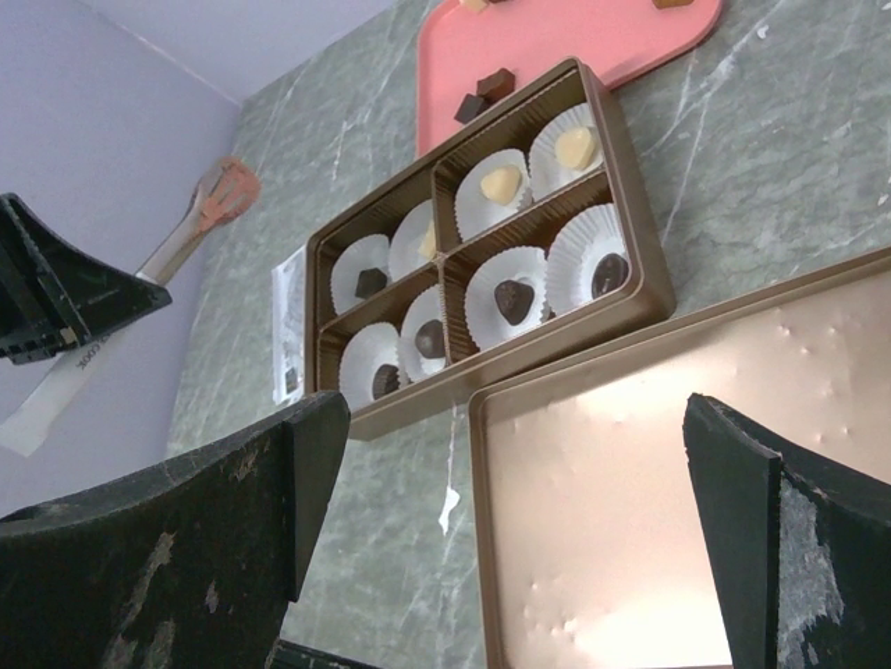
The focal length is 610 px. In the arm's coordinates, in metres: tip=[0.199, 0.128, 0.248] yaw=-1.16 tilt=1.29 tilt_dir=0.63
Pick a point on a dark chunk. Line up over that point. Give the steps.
Dark chunk: at (511, 293)
Where the gripper would land: (789, 484)
Error right in the picture: about -0.184 m
Error up in the picture: about 0.153 m
Picture right, in the arm's axes = (cos(yaw), sin(yaw)) = (cos(-1.16), sin(-1.16)) = (0.399, -0.917)
Picture up, in the arm's axes = (-sin(yaw), cos(yaw)) = (0.917, 0.399)
Move = error right * picture right + error up * picture up = -0.184 * (0.399, -0.917) + 0.153 * (0.917, 0.399) = (0.067, 0.230) m
Target = tip + move = (0.199, 0.128) + (0.067, 0.230) = (0.266, 0.358) m
Length of the move = sqrt(0.067^2 + 0.230^2) = 0.240 m
Already lined up (within 0.02 m)? 0.240 >= 0.02, so no
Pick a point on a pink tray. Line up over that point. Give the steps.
Pink tray: at (623, 35)
Where the gripper would land: (789, 484)
Error right in the picture: about -0.081 m
Error up in the picture: about 0.358 m
Picture right, in the arm's axes = (cos(yaw), sin(yaw)) = (cos(-1.16), sin(-1.16)) = (0.399, -0.917)
Picture up, in the arm's axes = (-sin(yaw), cos(yaw)) = (0.917, 0.399)
Move = error right * picture right + error up * picture up = -0.081 * (0.399, -0.917) + 0.358 * (0.917, 0.399) = (0.296, 0.217) m
Target = tip + move = (0.199, 0.128) + (0.296, 0.217) = (0.495, 0.345) m
Length of the move = sqrt(0.296^2 + 0.217^2) = 0.367 m
Already lined up (within 0.02 m)? 0.367 >= 0.02, so no
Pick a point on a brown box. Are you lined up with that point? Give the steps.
Brown box: at (568, 87)
Where the gripper would land: (789, 484)
Error right in the picture: about -0.111 m
Error up in the picture: about 0.295 m
Picture right, in the arm's axes = (cos(yaw), sin(yaw)) = (cos(-1.16), sin(-1.16)) = (0.399, -0.917)
Picture up, in the arm's axes = (-sin(yaw), cos(yaw)) = (0.917, 0.399)
Move = error right * picture right + error up * picture up = -0.111 * (0.399, -0.917) + 0.295 * (0.917, 0.399) = (0.226, 0.219) m
Target = tip + move = (0.199, 0.128) + (0.226, 0.219) = (0.425, 0.347) m
Length of the move = sqrt(0.226^2 + 0.219^2) = 0.315 m
Lined up (within 0.02 m)? 0.315 >= 0.02, so no
